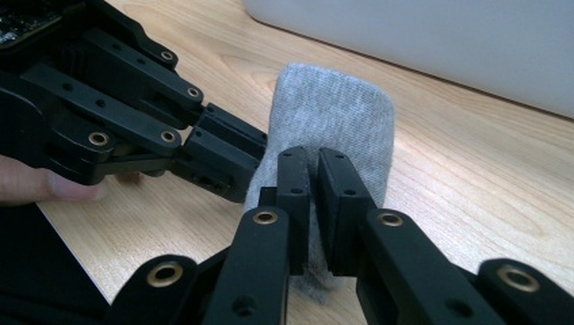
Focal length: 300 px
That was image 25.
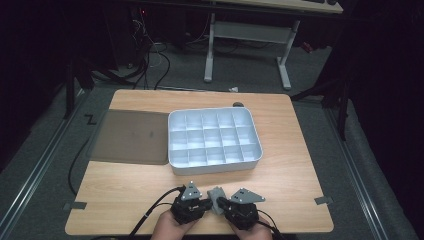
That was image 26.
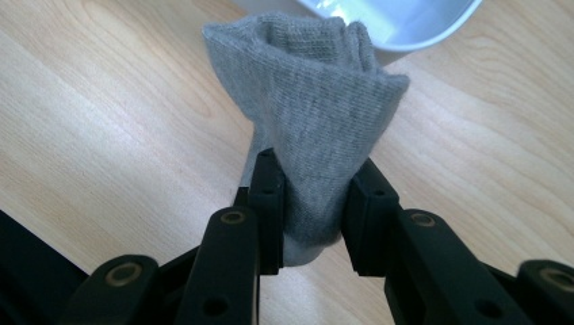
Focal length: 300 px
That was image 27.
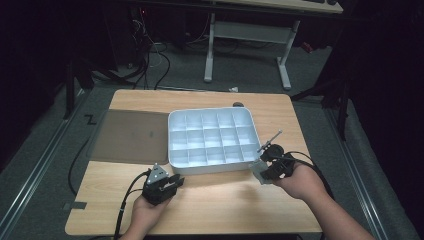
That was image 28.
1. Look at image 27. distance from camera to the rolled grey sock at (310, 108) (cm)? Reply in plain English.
7.3 centimeters or so.
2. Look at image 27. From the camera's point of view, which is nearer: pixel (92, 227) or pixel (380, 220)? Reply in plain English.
Pretty sure it's pixel (380, 220).
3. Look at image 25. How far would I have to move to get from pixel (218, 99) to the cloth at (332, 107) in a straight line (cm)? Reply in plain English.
Just about 10.8 centimeters.
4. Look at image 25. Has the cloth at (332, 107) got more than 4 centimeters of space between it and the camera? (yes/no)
Yes
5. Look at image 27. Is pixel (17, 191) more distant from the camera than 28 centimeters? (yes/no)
No
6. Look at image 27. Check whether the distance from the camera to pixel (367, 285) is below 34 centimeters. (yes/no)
Yes
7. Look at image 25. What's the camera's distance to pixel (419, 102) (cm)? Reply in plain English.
It's roughly 16.3 centimeters from the lens.
